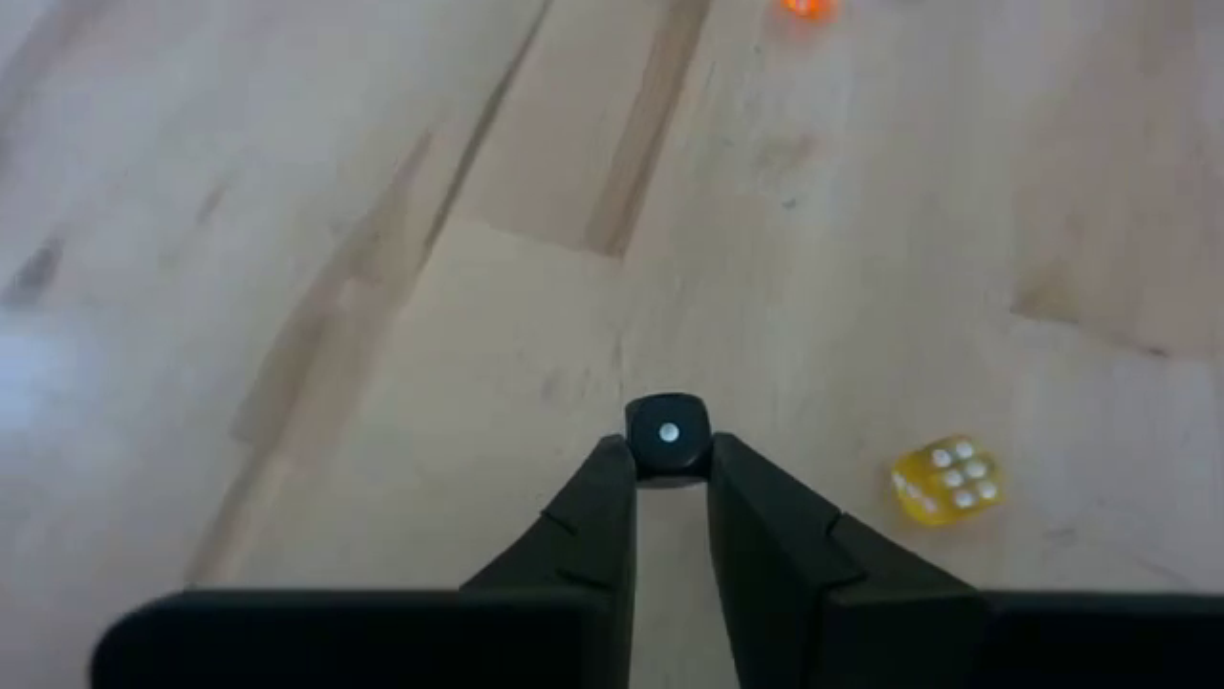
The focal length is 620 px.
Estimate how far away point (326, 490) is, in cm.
12.2
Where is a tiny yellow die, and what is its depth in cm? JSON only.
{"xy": [945, 477], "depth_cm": 11.1}
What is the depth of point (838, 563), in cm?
6.3
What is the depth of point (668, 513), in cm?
12.1
